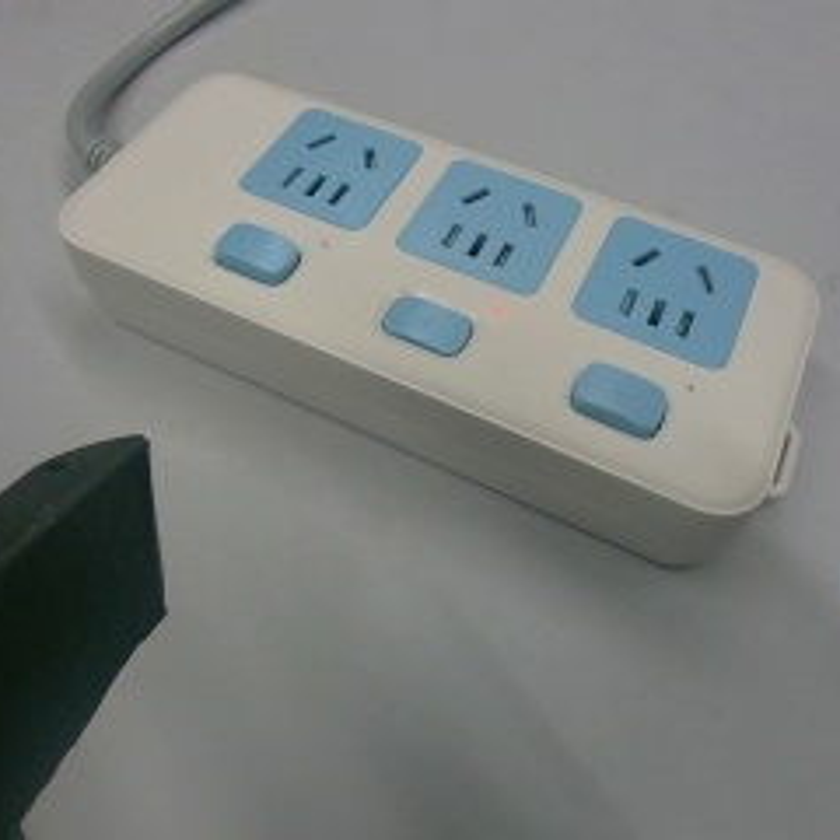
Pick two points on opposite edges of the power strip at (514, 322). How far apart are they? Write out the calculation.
Actual size ≈ 21.2 cm
Endpoints: (72, 112), (796, 456)
Size in the image = √((796 − 72)² + (456 − 112)²) = 802 px
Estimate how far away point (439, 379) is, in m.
0.152
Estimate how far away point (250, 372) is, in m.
0.178
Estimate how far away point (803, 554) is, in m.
0.165
